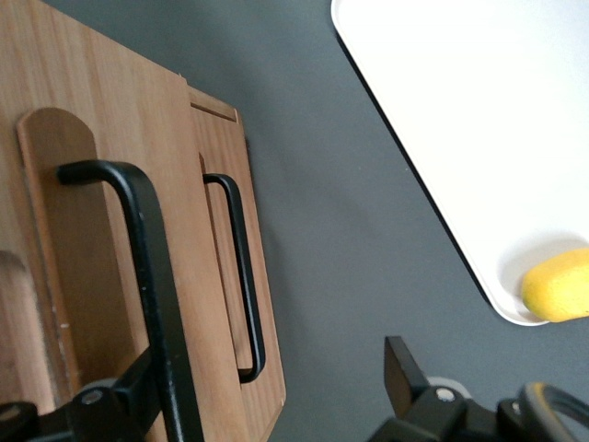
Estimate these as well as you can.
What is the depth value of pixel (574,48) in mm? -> 309 millimeters
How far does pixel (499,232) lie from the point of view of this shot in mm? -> 342 millimeters
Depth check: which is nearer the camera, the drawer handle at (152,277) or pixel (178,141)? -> the drawer handle at (152,277)
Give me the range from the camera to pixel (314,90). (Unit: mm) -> 374 millimeters
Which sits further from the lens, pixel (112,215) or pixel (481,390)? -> pixel (481,390)
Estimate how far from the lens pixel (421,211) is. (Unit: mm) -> 362 millimeters
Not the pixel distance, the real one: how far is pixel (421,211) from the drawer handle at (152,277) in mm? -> 301 millimeters
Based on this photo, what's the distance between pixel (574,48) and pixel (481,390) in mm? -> 339 millimeters
